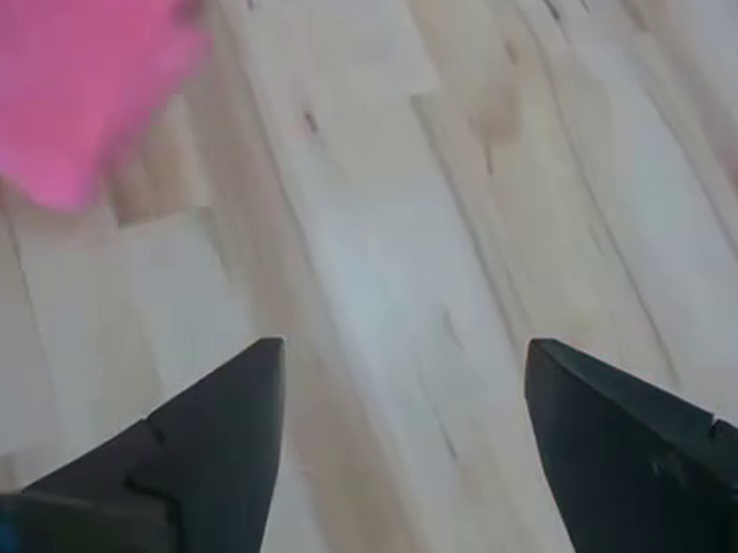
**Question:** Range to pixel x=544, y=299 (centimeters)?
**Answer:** 31.5 centimeters

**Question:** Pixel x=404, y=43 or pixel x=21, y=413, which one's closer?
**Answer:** pixel x=21, y=413

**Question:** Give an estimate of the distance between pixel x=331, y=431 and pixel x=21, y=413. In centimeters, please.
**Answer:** 13.0 centimeters

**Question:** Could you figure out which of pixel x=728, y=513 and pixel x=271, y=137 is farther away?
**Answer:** pixel x=271, y=137

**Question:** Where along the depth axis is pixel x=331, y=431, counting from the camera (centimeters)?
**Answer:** 28.4 centimeters

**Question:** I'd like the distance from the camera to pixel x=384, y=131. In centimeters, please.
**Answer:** 32.5 centimeters

